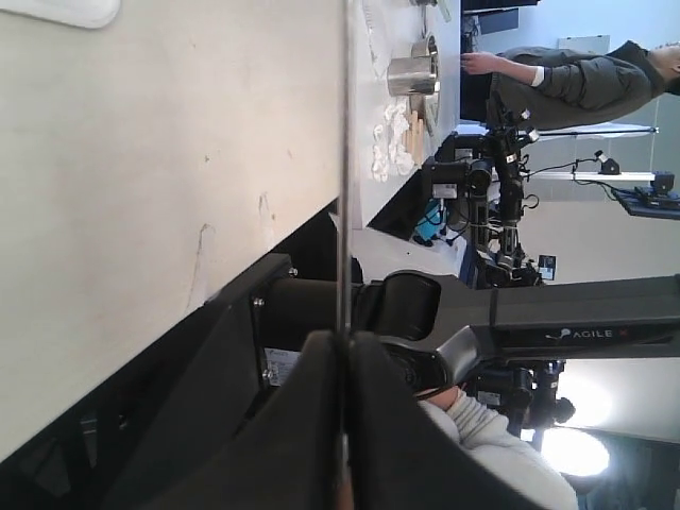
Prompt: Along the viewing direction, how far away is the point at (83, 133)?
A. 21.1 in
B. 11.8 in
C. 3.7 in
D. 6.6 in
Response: B

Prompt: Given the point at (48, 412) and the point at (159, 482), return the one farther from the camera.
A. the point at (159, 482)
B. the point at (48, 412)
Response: A

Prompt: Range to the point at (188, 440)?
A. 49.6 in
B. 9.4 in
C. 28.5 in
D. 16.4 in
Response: D

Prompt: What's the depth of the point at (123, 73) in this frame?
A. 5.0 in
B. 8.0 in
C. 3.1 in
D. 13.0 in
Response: D

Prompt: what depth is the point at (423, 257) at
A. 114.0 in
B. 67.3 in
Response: B

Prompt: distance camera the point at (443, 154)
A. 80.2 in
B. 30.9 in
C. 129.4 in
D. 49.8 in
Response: A

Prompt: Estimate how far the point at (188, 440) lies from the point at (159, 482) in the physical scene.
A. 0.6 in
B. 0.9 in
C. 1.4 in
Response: C

